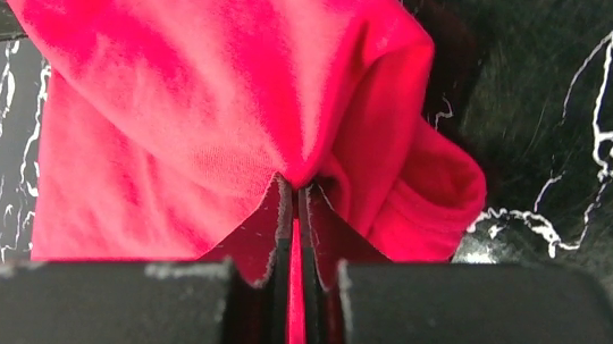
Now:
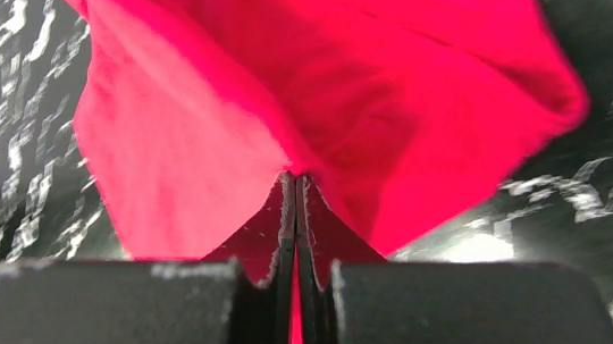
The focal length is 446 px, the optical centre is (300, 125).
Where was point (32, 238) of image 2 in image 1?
hidden
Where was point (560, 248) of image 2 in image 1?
hidden
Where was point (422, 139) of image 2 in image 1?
hidden
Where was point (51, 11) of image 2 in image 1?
out of view
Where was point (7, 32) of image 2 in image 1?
out of view
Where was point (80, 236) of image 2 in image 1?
hidden
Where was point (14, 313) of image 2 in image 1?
on the gripper
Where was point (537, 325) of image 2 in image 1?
on the gripper
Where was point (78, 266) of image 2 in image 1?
on the gripper
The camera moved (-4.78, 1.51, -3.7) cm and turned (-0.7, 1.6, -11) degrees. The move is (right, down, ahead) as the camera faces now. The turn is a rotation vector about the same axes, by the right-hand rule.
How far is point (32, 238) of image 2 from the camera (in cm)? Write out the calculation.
Same point in image 1: hidden, so can't triangulate
Estimated depth: about 43.0 cm
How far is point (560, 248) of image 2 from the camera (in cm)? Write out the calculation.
Same point in image 1: hidden, so can't triangulate
Estimated depth: about 18.4 cm
